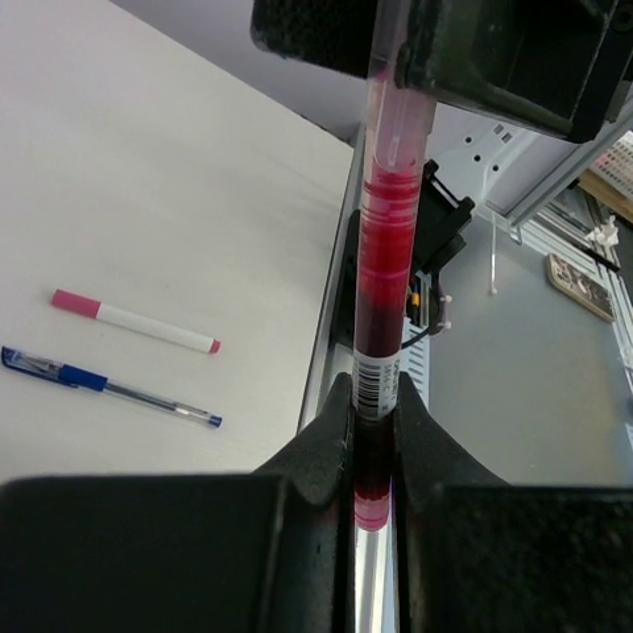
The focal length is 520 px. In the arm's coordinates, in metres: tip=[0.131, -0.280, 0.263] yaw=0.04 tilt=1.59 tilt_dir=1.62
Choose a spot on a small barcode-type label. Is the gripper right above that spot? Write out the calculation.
Small barcode-type label: pixel (376, 375)
Where the gripper would land: (166, 584)
Error right in the image ≈ -0.017 m (measured in the arm's xy plane; from this camera angle, the point appears right of the landing spot)
Error up in the image ≈ -0.021 m (measured in the arm's xy plane; from this camera angle, the point appears above the landing spot)
Image right, in the arm's axes = (cos(yaw), sin(yaw)) = (cos(0.04), sin(0.04)) = (0.999, 0.040)
Image up, in the arm's axes = (-sin(yaw), cos(yaw)) = (-0.040, 0.999)
Move = error right × image right + error up × image up = -0.017 × (0.999, 0.040) + (-0.021) × (-0.040, 0.999) = (-0.016, -0.022) m
New position = tip + move = (0.131, -0.280) + (-0.016, -0.022) = (0.115, -0.302) m
Distance to move = √((-0.016)² + (-0.022)²) = 0.027 m
Lined up (within 0.02 m)? 0.027 ≥ 0.02, so no
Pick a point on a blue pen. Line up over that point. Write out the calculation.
Blue pen: pixel (42, 368)
Where the gripper would land: (166, 584)
Error right in the image ≈ -0.113 m
Error up in the image ≈ 0.115 m
Image right, in the arm's axes = (cos(yaw), sin(yaw)) = (cos(0.04), sin(0.04)) = (0.999, 0.040)
Image up, in the arm's axes = (-sin(yaw), cos(yaw)) = (-0.040, 0.999)
Move = error right × image right + error up × image up = -0.113 × (0.999, 0.040) + 0.115 × (-0.040, 0.999) = (-0.117, 0.110) m
New position = tip + move = (0.131, -0.280) + (-0.117, 0.110) = (0.014, -0.170) m
Distance to move = √((-0.117)² + 0.110²) = 0.161 m
Lined up before moving (within 0.02 m)? 0.161 ≥ 0.02, so no
